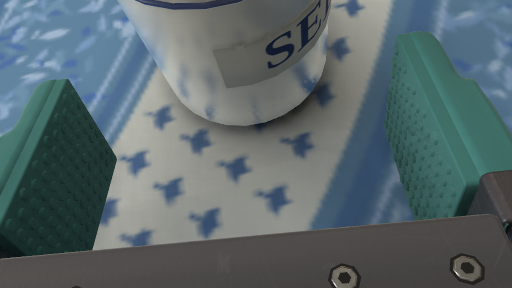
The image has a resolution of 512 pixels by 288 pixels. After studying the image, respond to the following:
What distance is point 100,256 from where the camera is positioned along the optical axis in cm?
7.0

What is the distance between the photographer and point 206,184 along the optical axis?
0.540 feet

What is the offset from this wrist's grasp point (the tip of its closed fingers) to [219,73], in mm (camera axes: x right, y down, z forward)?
(-6, -10, 1)

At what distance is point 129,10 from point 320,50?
0.071 m

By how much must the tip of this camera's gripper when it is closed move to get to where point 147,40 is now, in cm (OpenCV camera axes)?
(-2.9, -2.1, 0.0)

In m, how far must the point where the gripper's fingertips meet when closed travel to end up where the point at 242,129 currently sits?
0.043

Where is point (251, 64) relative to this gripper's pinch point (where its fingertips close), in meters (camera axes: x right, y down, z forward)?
(0.004, -0.012, -0.003)

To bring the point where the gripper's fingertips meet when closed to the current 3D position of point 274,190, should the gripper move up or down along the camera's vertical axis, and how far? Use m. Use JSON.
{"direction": "down", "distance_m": 0.031}

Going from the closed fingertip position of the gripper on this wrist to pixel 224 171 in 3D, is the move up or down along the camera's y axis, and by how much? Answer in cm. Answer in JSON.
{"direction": "down", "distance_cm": 2.4}

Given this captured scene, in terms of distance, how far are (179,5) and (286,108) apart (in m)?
0.073

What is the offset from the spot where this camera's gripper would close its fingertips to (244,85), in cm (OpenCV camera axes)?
(0.2, -0.7, 0.8)

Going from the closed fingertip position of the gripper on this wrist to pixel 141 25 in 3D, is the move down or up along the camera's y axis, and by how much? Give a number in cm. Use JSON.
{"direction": "up", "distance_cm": 2.2}

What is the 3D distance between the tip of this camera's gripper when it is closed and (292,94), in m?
0.034

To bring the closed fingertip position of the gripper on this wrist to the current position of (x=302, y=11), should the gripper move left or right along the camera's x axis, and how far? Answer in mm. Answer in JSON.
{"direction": "right", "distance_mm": 20}

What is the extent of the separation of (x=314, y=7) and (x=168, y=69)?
5.4 centimetres

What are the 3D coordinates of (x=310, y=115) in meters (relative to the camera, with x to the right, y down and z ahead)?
(0.023, -0.012, 0.172)

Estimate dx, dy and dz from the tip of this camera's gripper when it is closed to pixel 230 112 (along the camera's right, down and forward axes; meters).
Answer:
(-0.004, 0.000, 0.027)

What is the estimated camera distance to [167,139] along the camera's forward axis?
176 millimetres

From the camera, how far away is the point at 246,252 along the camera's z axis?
0.218ft

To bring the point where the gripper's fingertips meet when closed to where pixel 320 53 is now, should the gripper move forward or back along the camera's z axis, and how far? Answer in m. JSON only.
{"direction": "forward", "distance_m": 0.025}
